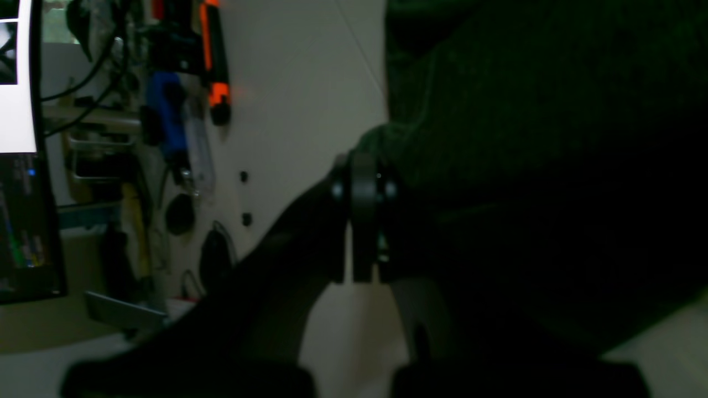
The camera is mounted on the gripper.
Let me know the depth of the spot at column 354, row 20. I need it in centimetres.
20.6 centimetres.

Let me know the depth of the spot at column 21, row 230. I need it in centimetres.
52.0 centimetres.

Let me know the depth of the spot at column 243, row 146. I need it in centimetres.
36.7 centimetres.

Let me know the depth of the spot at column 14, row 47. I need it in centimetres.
44.7 centimetres.

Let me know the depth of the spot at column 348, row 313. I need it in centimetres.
24.9 centimetres.

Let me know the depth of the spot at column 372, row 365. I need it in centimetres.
23.5 centimetres.

